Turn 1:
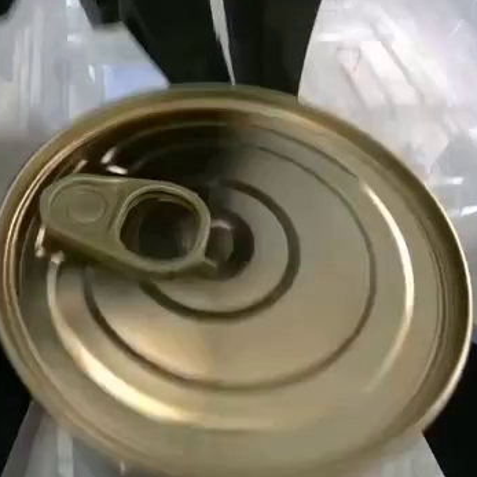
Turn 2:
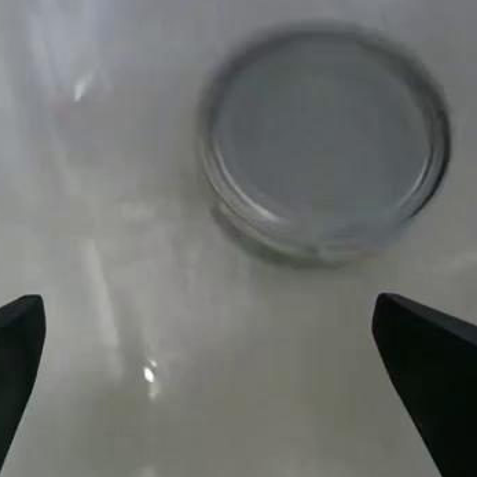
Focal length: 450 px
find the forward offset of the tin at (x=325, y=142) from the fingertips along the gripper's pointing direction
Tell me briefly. Around 66 mm forward.
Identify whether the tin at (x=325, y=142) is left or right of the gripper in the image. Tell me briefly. Right!
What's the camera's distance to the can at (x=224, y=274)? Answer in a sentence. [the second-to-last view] The depth is 85 mm.
